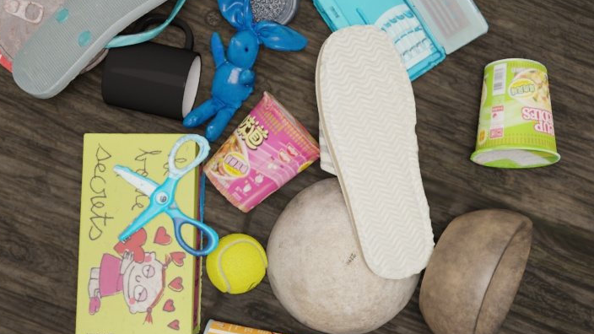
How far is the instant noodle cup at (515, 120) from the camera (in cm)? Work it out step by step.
Opposite edges: (515, 58), (515, 169)
Real size parallel to the image plane ≈ 12.5 cm
Apparent size = 169 - 58 = 111 px
Focal length ≈ 770 px
Distance = focal length · real size / apparent size = 770 · 12.5 / 111 = 86.7 cm
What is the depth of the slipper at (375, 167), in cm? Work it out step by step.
Opposite edges: (354, 25), (389, 279)
Real size parallel to the image plane ≈ 27.3 cm
Apparent size = √((389 - 354)² + (279 - 25)²) = 256 px
Distance = focal length · real size / apparent size = 770 · 27.3 / 256 = 82.1 cm
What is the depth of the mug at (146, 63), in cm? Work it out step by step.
Opposite edges: (151, 13), (151, 114)
Real size parallel to the image plane ≈ 11.1 cm
Apparent size = 114 - 13 = 101 px
Distance = focal length · real size / apparent size = 770 · 11.1 / 101 = 84.6 cm
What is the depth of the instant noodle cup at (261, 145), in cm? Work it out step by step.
Opposite edges: (222, 194), (297, 119)
Real size parallel to the image plane ≈ 11.6 cm
Apparent size = √((297 - 222)² + (194 - 119)²) = 106 px
Distance = focal length · real size / apparent size = 770 · 11.6 / 106 = 84.3 cm
